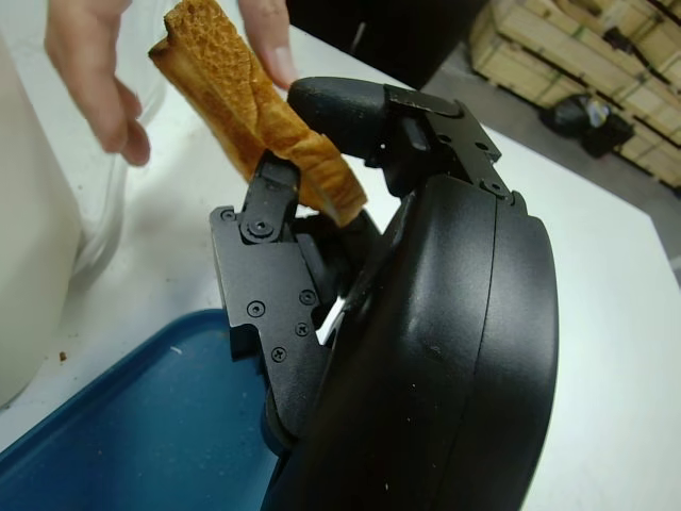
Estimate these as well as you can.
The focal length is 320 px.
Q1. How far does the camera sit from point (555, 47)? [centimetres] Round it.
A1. I'd say 252 centimetres.

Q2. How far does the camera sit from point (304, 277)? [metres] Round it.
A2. It's roughly 0.08 metres from the lens.

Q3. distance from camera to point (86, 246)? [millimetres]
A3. Roughly 179 millimetres from the viewpoint.

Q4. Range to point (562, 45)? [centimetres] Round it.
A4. 250 centimetres or so.

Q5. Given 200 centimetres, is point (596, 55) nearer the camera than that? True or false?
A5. false

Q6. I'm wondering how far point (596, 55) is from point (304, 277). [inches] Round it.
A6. ~141 inches

